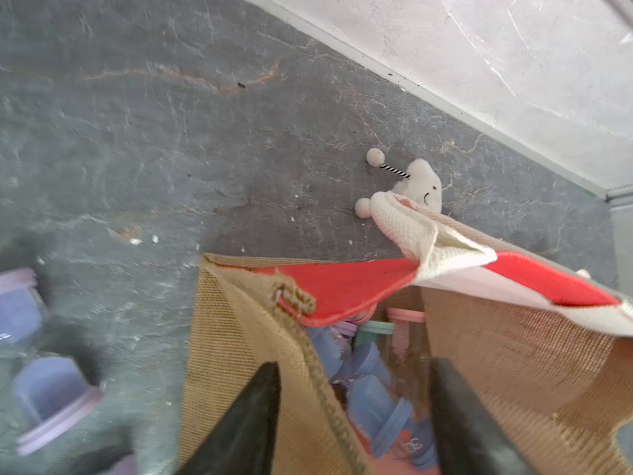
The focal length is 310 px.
> Which side should I shove the bag at pixel 565,357 from, left or right, so it slides out of the frame across the more distant side edge?
Right.
> Should a stitched panorama frame go on the right or left edge to reveal more space on the plush doll at pixel 419,186's side of the gripper?
Right.
> For the quickest grab of the bag at pixel 565,357, should the gripper parked at the right or left edge of the picture be used?
Right.
> To set a cup down as far from the plush doll at pixel 419,186 as possible, which side of the image should it go on, left or right?
Left.
